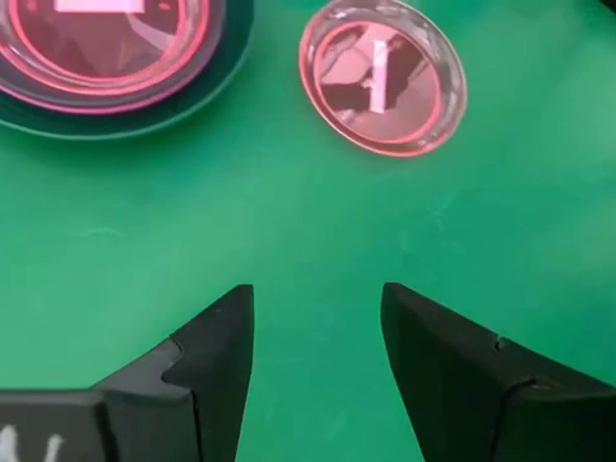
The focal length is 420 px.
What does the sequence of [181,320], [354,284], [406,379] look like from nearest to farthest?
[406,379]
[181,320]
[354,284]

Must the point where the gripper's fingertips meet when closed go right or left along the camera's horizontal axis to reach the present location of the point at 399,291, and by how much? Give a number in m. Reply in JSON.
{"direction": "right", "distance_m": 0.020}

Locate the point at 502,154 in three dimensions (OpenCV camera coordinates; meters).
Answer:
(0.182, -0.072, 0.405)

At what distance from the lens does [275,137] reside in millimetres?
340

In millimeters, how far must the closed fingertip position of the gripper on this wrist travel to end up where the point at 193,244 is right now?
211

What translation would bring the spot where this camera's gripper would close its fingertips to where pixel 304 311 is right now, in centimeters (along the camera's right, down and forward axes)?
(-0.5, 4.1, 20.6)

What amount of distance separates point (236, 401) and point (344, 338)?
24.0cm

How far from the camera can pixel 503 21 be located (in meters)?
0.450

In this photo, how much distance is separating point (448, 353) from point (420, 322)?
0.011 meters

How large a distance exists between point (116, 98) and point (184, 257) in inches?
4.78

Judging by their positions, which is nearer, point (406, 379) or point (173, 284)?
point (406, 379)

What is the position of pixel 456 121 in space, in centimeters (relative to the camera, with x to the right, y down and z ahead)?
(13.5, -10.1, 39.2)

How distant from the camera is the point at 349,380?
12.37 inches

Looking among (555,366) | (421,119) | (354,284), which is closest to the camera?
(555,366)

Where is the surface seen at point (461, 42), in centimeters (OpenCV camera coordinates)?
(15.1, -18.6, 42.3)

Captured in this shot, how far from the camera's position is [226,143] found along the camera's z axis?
1.073 feet

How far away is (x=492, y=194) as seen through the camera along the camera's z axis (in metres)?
0.391

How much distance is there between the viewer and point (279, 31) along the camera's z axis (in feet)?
1.194

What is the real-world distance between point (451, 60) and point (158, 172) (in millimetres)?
294

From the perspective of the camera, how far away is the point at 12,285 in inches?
10.28

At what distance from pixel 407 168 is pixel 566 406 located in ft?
1.096

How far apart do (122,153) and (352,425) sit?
265 millimetres

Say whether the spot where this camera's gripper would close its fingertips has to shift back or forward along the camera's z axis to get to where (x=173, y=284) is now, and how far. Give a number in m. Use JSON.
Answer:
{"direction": "forward", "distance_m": 0.182}

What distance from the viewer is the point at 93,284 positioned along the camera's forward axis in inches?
10.87

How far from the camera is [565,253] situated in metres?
0.400

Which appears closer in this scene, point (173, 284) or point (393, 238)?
point (173, 284)
